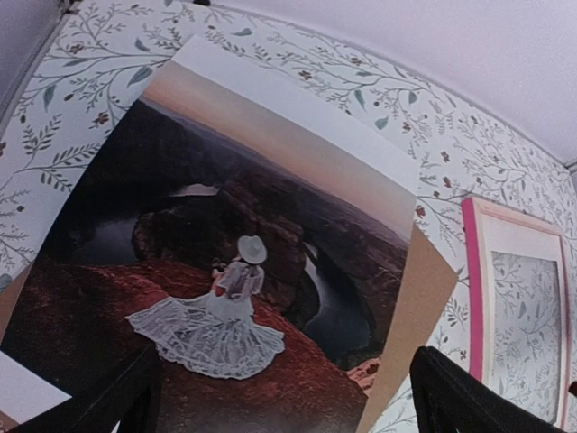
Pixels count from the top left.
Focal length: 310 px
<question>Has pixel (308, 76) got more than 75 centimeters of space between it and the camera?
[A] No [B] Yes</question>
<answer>[A] No</answer>
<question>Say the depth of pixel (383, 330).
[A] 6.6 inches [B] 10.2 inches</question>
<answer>[B] 10.2 inches</answer>
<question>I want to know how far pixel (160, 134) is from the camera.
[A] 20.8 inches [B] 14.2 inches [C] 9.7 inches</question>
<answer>[C] 9.7 inches</answer>
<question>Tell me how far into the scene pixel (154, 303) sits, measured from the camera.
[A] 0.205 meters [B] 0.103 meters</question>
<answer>[A] 0.205 meters</answer>
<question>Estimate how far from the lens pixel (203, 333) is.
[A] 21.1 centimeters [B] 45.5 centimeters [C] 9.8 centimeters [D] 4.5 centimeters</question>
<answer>[A] 21.1 centimeters</answer>
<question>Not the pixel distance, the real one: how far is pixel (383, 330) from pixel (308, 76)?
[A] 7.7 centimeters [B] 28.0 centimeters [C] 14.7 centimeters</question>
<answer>[B] 28.0 centimeters</answer>
